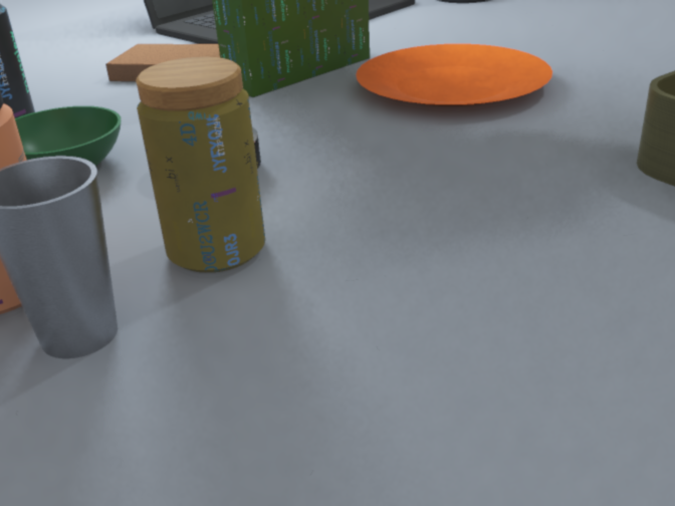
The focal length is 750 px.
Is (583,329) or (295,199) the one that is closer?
(583,329)

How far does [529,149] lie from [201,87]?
34.0cm

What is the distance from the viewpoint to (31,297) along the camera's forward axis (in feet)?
1.392

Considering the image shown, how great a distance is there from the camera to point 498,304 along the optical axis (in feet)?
1.558

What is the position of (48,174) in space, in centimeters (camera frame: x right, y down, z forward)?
(-17.3, -4.7, 44.6)

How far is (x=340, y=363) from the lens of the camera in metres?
0.433

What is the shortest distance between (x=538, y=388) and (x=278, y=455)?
0.478 feet

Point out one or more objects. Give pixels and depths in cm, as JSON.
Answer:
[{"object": "plate", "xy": [454, 74], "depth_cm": 85.8}, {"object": "cup", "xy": [53, 249], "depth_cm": 40.6}]

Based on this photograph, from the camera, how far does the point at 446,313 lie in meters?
0.470

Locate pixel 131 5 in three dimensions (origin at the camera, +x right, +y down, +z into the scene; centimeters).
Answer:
(-35.5, -42.6, 128.3)

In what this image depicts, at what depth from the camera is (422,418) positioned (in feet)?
1.286

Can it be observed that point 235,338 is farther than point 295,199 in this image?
No

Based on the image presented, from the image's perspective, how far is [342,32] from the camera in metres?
0.895

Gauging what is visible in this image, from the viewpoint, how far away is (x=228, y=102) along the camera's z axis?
1.555ft

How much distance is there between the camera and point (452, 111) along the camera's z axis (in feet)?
2.521

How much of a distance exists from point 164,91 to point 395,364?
0.216 m

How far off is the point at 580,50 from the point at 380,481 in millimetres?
727

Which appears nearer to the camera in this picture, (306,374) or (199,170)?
(306,374)
